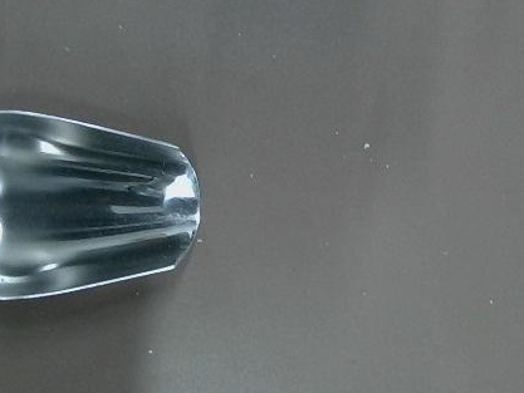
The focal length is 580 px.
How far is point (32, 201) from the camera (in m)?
0.317
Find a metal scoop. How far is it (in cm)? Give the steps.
Pixel: (24, 205)
Endpoints: (23, 112), (23, 298)
Span in pixels = 298 − 112 = 186 px
Actual span ≈ 9.8 cm
Distance from the camera = focal length × actual span / span in pixels = 580 × 9.8 / 186 = 30.6 cm
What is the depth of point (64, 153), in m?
0.316
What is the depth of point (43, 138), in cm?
31.1
